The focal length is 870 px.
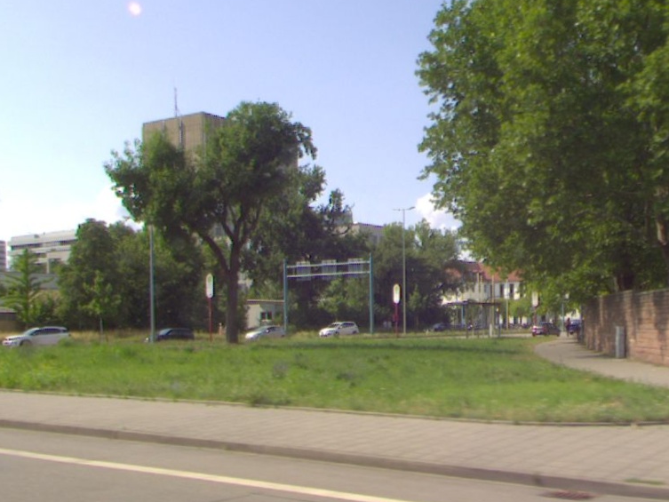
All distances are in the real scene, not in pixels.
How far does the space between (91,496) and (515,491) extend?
13.7 ft

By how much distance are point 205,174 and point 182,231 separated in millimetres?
2629

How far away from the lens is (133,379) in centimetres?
2141

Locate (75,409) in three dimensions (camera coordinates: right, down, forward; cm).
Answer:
(-464, 280, 1646)

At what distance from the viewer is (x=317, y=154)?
136 feet

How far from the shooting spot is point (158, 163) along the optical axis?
40582mm

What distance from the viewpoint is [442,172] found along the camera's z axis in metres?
44.2

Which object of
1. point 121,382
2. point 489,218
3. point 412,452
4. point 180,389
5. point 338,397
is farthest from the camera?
point 489,218

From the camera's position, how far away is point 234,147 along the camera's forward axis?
3994 cm

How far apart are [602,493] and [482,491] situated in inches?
48.1

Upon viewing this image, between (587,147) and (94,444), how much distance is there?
1850 centimetres

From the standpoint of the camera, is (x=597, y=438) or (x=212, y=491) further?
(x=597, y=438)

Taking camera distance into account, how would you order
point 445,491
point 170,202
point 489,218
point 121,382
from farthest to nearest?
point 170,202 > point 489,218 > point 121,382 > point 445,491

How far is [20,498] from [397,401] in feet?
24.3

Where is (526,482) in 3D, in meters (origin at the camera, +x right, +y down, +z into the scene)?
(2.04, 2.35, 8.94)

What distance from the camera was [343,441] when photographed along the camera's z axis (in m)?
11.6

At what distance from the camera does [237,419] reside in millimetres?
14064

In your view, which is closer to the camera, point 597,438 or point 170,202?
point 597,438

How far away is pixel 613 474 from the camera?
8814mm

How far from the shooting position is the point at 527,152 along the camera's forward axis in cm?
2656

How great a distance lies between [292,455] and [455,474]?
244 centimetres

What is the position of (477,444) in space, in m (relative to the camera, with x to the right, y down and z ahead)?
(1.85, 2.40, 10.96)

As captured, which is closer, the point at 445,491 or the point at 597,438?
the point at 445,491
